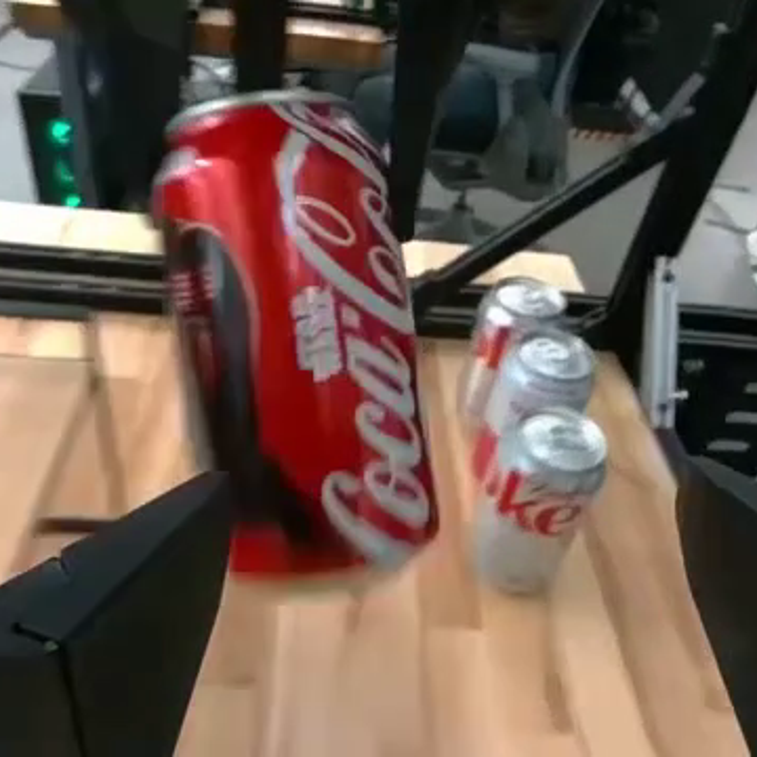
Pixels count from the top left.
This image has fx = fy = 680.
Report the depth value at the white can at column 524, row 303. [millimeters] 515 millimeters
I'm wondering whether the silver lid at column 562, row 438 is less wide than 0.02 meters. no
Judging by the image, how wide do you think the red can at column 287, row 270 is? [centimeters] 5.4 centimeters
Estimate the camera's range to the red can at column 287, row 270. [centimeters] 15.3 centimeters
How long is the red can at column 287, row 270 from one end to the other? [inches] 4.5 inches
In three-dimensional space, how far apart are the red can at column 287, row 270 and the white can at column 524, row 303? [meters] 0.388 meters
